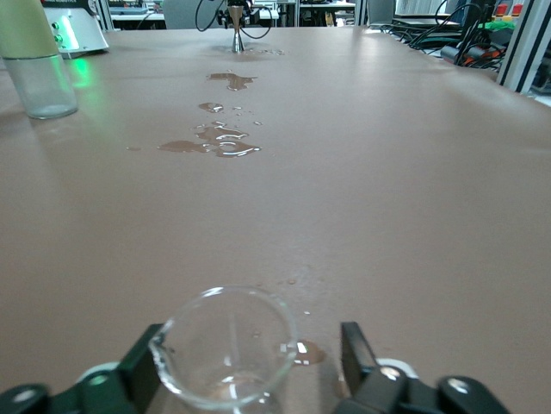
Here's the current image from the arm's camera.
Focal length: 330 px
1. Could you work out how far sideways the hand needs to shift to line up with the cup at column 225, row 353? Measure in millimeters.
15 mm to the left.
